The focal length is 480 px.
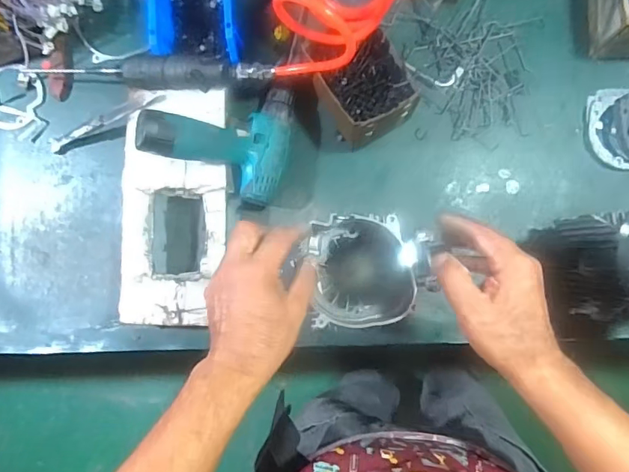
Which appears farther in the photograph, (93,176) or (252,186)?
(93,176)

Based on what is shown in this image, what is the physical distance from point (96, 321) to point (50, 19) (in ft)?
1.430

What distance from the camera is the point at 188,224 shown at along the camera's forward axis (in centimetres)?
72.0

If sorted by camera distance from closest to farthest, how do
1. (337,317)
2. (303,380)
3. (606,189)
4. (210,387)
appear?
(210,387) < (337,317) < (606,189) < (303,380)

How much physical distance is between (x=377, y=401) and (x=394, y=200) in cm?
54.9

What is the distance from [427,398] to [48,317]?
29.15 inches

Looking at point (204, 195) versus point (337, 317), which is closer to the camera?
point (337, 317)

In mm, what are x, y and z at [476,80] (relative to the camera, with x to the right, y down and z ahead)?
(227, -218, 679)

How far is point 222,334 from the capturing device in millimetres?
407

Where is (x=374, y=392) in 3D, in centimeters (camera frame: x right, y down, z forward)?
(13.6, 35.4, 109.4)

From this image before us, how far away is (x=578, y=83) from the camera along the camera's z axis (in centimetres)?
66.9

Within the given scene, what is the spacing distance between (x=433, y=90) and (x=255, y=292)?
433 millimetres

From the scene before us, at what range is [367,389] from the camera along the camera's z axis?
1091 mm

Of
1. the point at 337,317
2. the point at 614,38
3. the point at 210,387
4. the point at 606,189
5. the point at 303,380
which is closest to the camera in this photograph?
the point at 210,387

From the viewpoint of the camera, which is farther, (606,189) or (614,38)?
(606,189)

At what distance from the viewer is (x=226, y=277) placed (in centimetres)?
41.4

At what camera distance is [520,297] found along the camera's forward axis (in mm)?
386

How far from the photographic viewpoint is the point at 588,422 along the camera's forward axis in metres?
0.354

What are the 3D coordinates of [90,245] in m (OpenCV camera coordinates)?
(-0.334, 0.014, 0.724)

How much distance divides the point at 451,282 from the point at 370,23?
325 millimetres

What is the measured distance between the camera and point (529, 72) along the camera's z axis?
0.678 meters

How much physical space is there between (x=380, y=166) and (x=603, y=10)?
34.6 cm

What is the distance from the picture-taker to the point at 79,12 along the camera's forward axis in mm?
720
